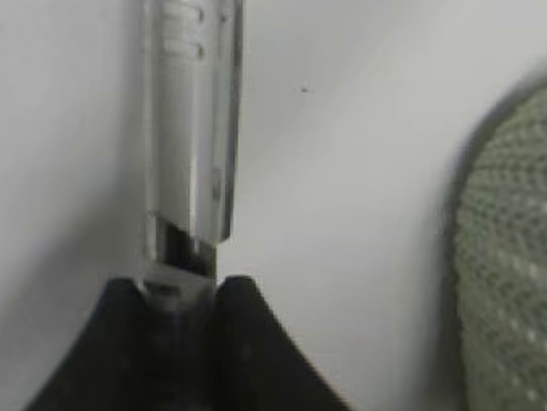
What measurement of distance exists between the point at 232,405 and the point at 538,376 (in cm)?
6.2

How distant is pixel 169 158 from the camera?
0.361ft

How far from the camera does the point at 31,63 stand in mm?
121

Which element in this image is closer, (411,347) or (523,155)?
(523,155)

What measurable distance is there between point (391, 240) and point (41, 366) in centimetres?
7.2

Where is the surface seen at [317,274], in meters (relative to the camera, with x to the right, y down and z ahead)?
(0.009, 0.014, 0.157)

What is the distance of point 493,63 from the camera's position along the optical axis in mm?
160

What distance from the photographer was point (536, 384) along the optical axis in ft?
0.44

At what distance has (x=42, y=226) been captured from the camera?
0.424 ft

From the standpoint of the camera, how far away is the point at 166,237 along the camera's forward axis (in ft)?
0.37

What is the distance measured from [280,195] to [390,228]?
0.98 inches

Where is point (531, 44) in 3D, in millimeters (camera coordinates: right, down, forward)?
(51, -32, 162)

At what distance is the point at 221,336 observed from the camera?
0.10 metres

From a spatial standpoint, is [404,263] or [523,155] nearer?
[523,155]

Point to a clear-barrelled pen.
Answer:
(190, 81)

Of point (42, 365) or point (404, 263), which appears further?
point (404, 263)

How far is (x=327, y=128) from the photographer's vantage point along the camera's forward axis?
15.0 cm
